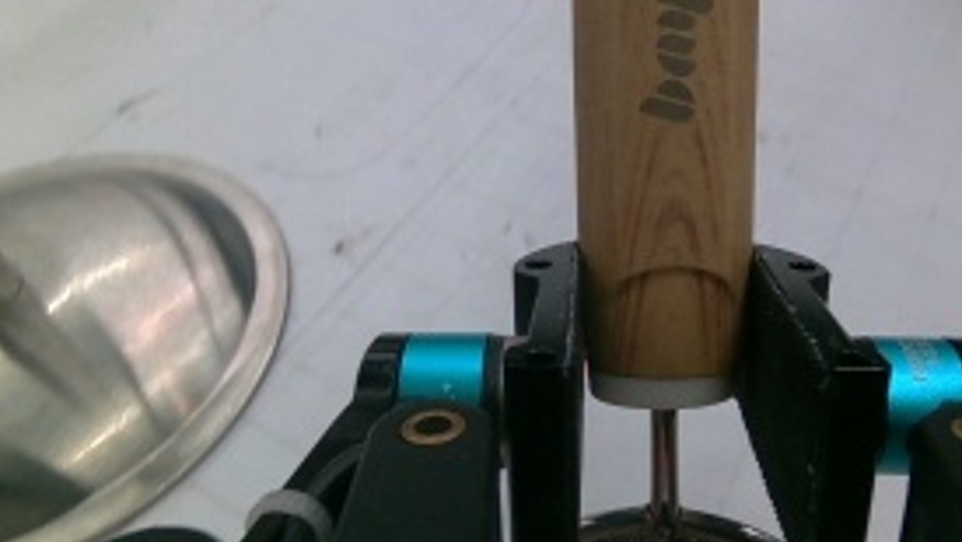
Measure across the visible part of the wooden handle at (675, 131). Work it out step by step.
Physical span ≈ 2.3 cm
Endpoints: (578, 131), (753, 131)
Span in the image = 753 − 578 = 175 px
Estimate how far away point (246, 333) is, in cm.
21.6
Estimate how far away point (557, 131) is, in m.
0.274
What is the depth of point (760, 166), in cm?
26.2
